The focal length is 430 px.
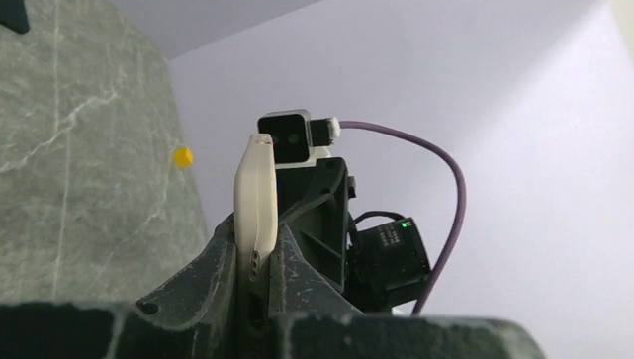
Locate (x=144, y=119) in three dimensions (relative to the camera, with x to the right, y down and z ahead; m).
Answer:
(-0.291, -0.102, 0.696)

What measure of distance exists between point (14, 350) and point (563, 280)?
926 millimetres

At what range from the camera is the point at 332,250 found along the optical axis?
0.928 feet

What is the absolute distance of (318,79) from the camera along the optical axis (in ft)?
2.90

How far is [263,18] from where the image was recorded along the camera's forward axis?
35.37 inches

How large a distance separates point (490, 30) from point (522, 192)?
0.32m

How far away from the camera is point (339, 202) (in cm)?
30.5

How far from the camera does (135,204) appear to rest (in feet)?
1.89

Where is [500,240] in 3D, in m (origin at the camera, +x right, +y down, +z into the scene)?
(0.339, 0.114, 0.824)

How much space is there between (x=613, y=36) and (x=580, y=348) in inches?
22.76

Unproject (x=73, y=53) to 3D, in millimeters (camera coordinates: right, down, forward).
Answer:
(-321, -166, 533)

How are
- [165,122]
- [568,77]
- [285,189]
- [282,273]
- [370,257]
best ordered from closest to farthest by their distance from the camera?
[282,273], [285,189], [370,257], [165,122], [568,77]

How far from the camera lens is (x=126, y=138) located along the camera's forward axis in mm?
604

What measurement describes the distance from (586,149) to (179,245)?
75.0 cm

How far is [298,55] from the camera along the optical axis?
894 millimetres

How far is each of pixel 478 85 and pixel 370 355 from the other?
89.7 centimetres

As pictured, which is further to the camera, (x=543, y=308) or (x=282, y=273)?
(x=543, y=308)

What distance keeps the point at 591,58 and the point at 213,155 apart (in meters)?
0.75

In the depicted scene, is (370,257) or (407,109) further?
(407,109)

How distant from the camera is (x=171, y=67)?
3.039 ft

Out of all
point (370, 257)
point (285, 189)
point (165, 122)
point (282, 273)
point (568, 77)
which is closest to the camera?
point (282, 273)

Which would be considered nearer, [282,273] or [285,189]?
[282,273]

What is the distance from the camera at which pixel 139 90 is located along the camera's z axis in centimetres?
70.8
